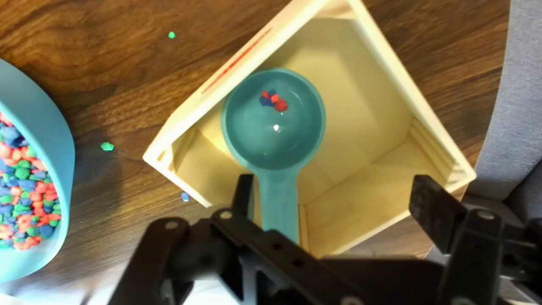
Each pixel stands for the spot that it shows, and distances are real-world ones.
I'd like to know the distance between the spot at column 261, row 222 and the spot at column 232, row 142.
That's roughly 0.053m.
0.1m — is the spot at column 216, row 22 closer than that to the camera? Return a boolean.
false
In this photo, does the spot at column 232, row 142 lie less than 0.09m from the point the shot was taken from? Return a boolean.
false
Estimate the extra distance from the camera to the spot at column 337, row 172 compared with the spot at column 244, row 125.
The spot at column 337, row 172 is farther by 0.043m.
